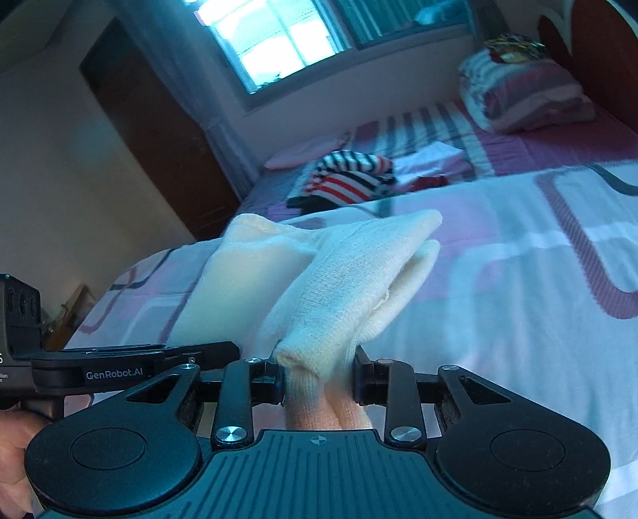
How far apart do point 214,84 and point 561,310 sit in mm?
2205

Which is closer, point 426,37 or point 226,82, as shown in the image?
point 426,37

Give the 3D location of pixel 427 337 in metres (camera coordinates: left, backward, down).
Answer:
(-0.089, -0.227, 0.049)

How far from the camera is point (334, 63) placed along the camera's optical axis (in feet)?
4.810

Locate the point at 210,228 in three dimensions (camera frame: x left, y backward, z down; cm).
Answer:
(97.4, -258.3, -43.7)

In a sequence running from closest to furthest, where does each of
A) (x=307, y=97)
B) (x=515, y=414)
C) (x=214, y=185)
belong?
(x=515, y=414), (x=307, y=97), (x=214, y=185)

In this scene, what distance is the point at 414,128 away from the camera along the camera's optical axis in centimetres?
127.9

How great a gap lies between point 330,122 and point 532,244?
1754mm

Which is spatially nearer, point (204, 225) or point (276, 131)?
point (276, 131)

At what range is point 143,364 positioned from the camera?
0.480 feet

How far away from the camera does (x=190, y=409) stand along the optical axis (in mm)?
71

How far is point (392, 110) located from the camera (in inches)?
61.36

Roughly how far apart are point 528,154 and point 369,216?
79.4 centimetres

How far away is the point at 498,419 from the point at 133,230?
2.835 m

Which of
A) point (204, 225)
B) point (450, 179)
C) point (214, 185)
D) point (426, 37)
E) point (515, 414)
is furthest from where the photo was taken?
point (204, 225)

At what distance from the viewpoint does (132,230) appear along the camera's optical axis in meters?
2.275

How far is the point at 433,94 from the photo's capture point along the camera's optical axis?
55.44 inches

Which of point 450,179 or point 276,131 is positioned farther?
point 276,131

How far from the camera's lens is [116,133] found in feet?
6.682

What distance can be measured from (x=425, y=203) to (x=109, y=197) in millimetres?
2650

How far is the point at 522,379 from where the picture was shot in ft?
0.551

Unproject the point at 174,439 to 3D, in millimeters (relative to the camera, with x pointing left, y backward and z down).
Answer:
(30, -50, 34)

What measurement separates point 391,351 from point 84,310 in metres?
2.336
